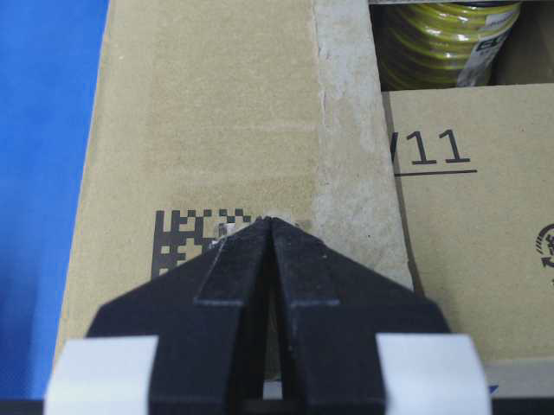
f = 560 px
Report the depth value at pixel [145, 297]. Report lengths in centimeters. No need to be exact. About 10 centimeters.
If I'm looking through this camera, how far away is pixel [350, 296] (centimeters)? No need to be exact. 10 centimeters.
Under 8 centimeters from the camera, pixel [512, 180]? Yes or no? No
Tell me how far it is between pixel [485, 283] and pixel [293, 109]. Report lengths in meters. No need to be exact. 0.08 meters or so.
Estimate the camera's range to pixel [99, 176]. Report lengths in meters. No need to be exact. It's about 0.18 meters away.
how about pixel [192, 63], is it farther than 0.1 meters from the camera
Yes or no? Yes
